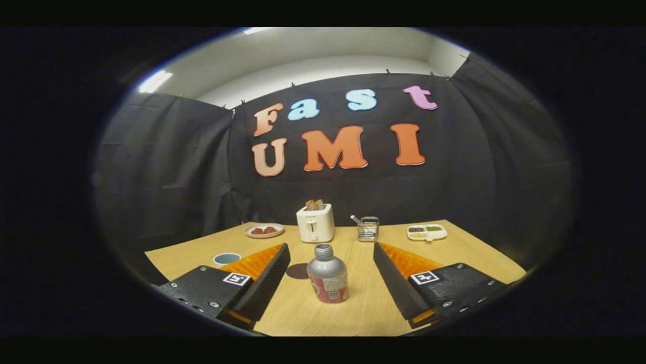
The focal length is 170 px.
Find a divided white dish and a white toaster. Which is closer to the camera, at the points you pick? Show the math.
Divided white dish: pixel (427, 232), depth ≈ 56.5 cm
White toaster: pixel (315, 223), depth ≈ 64.9 cm
Compare the depths: 56.5 < 64.9
Closer to the camera: divided white dish
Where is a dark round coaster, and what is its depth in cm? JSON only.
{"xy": [297, 271], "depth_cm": 41.7}
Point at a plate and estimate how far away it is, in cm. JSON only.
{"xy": [250, 233], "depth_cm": 78.4}
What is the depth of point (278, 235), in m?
0.770
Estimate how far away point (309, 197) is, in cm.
100.6
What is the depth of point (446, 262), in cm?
34.6
